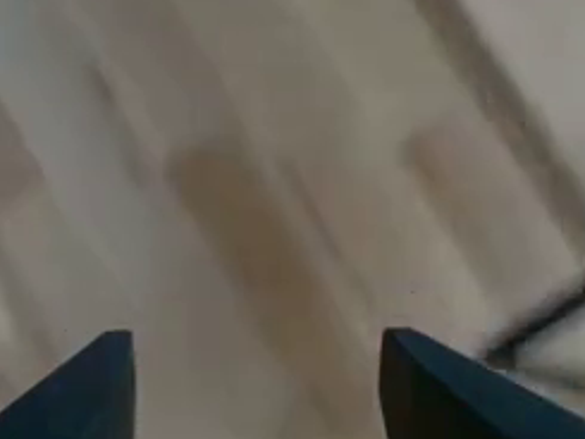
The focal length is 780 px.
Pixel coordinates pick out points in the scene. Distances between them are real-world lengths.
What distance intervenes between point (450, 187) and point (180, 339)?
0.448 ft

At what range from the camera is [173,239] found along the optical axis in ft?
1.079

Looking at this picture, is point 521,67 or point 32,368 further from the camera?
point 521,67

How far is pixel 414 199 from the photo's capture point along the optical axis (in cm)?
35.0

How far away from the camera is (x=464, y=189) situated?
35.5 centimetres

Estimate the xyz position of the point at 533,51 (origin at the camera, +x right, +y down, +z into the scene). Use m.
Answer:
(0.108, -0.077, 0.368)

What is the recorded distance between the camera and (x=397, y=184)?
0.350 meters

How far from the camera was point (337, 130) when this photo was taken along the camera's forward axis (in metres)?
0.347

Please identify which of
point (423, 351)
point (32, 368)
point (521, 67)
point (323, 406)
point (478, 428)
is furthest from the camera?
point (521, 67)

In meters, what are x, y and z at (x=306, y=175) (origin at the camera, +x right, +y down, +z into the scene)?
(0.005, -0.019, 0.342)

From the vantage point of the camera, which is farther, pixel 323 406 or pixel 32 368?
pixel 323 406

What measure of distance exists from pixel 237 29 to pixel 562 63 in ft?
0.490

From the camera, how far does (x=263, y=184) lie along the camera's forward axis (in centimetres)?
33.9

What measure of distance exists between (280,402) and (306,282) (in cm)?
5.2

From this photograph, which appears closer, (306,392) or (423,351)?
(423,351)

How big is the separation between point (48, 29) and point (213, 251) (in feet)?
0.397

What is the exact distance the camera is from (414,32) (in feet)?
1.177

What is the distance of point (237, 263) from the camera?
333 mm

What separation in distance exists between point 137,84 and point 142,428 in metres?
0.147

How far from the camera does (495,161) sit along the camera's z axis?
35.9cm

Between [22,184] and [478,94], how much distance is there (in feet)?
0.677

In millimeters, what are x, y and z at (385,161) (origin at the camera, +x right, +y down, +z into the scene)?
(40, -26, 350)

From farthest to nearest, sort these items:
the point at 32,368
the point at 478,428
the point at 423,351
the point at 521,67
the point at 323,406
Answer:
the point at 521,67 → the point at 323,406 → the point at 32,368 → the point at 423,351 → the point at 478,428
